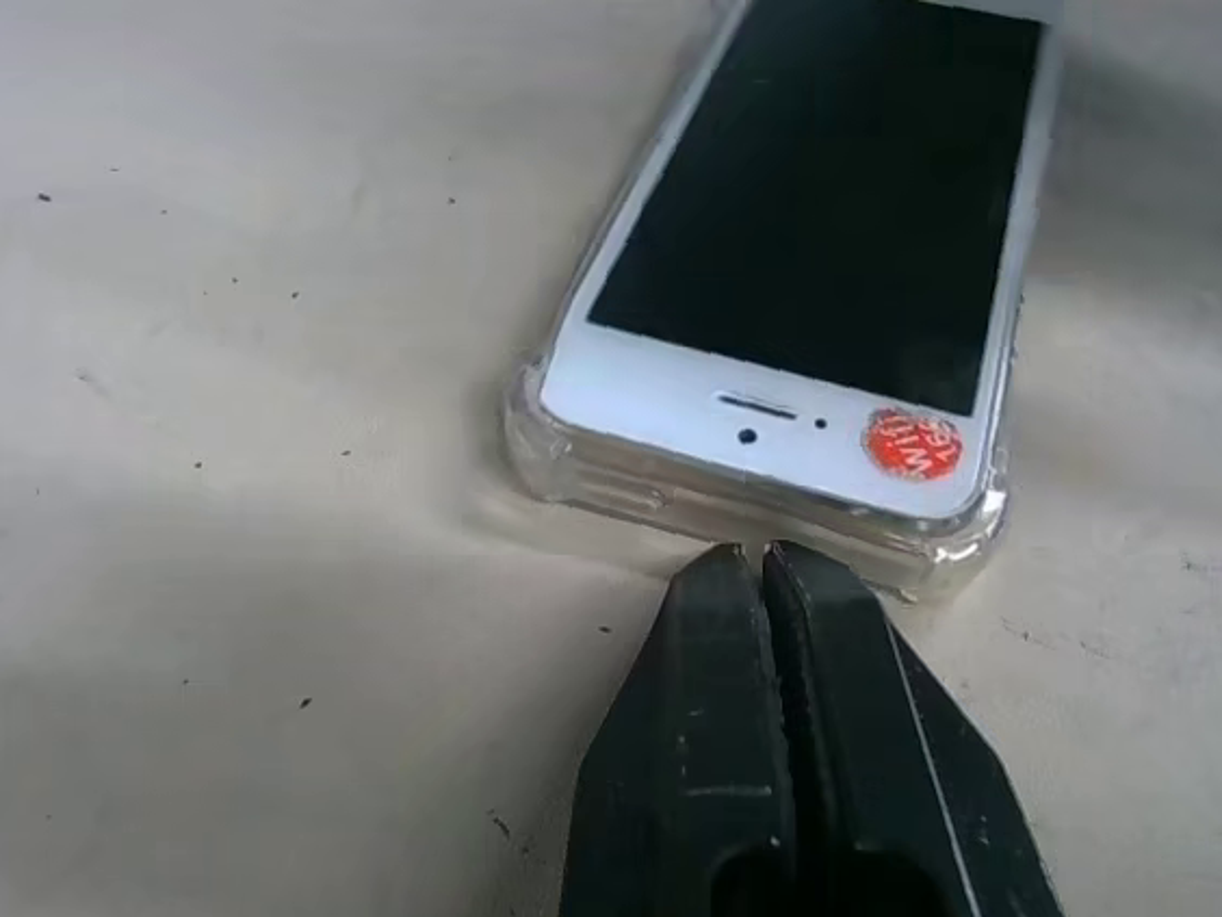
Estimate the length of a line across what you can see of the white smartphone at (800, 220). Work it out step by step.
True span ≈ 5.6 cm
Endpoints: (631, 184), (1022, 268)
Apparent span = √((1022 - 631)² + (268 - 184)²) = 400 px
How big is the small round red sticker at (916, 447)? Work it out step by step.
True span ≈ 1.1 cm
Endpoints: (866, 436), (959, 457)
Apparent span = √((959 - 866)² + (457 - 436)²) = 95 px
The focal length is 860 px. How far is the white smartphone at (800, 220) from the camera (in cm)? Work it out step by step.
Distance from the camera = focal length · true span / apparent span = 860 · 5.6 / 400 = 12.0 cm
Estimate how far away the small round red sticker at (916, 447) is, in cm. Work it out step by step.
Distance from the camera = focal length · true span / apparent span = 860 · 1.1 / 95 = 10.0 cm
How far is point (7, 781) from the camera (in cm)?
8.2
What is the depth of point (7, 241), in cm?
11.9
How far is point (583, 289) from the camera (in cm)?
11.0
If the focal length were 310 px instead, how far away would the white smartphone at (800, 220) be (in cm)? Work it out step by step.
Distance from the camera = focal length · true span / apparent span = 310 · 5.6 / 400 = 4.3 cm
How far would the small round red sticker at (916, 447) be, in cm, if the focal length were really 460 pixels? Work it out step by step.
Distance from the camera = focal length · true span / apparent span = 460 · 1.1 / 95 = 5.3 cm
